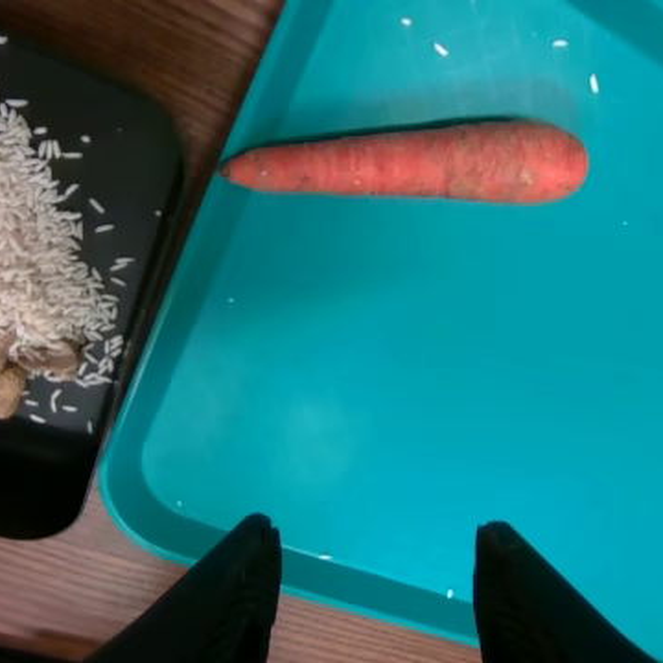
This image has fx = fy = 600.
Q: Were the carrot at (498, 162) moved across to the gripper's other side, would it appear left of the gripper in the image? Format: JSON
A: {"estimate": "yes"}
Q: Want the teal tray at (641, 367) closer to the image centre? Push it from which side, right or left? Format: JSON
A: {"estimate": "right"}
